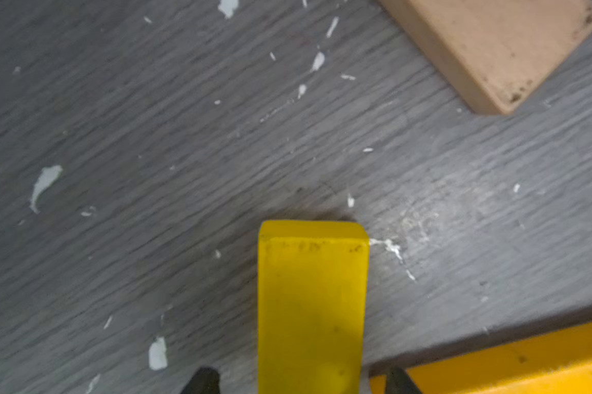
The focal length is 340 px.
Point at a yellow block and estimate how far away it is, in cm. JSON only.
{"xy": [311, 326], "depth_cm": 9.3}
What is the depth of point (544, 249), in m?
0.105
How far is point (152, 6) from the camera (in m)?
0.090
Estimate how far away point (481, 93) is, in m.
0.084
